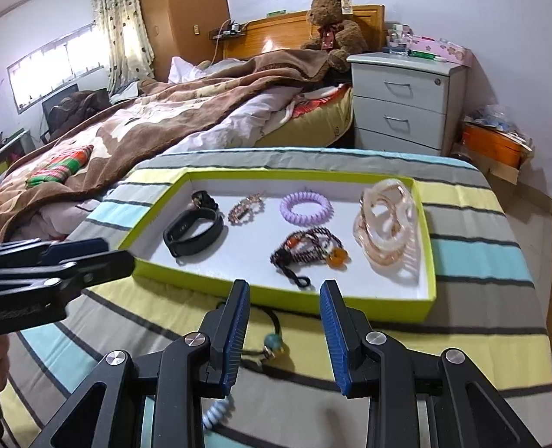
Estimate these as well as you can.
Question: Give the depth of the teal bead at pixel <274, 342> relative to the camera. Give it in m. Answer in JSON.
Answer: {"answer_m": 0.168}

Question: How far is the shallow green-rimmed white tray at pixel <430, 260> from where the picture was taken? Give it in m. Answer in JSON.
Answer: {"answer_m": 0.170}

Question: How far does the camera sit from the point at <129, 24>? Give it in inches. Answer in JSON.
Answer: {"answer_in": 70.3}

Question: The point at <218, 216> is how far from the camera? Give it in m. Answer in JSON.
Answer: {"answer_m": 0.273}

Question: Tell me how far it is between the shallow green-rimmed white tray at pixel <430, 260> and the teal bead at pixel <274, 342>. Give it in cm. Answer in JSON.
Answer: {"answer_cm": 12.6}

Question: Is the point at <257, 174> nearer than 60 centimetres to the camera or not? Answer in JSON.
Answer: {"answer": true}

